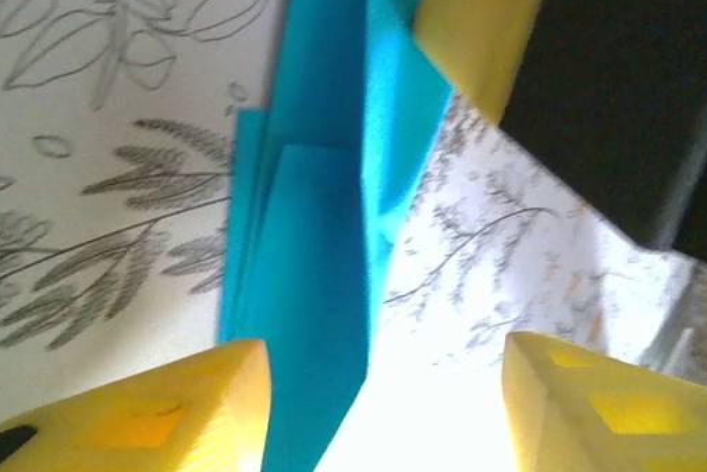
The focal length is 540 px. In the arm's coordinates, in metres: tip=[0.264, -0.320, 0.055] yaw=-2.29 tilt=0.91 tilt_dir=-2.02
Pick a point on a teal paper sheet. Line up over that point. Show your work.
Teal paper sheet: pixel (330, 169)
Where the gripper would land: (253, 301)
Offset right in the image ≈ 0.022 m
Offset up in the image ≈ 0.026 m
Image right, in the arm's axes = (cos(yaw), sin(yaw)) = (cos(-2.29), sin(-2.29)) = (-0.659, -0.752)
Image up, in the arm's axes = (-sin(yaw), cos(yaw)) = (0.752, -0.659)
Move = offset right × image right + offset up × image up = 0.022 × (-0.659, -0.752) + 0.026 × (0.752, -0.659) = (0.005, -0.034) m
New position = tip + move = (0.264, -0.320) + (0.005, -0.034) = (0.269, -0.354) m
Length of the move = √(0.005² + (-0.034)²) = 0.034 m
Already lined up (within 0.02 m)? 0.034 ≥ 0.02, so no
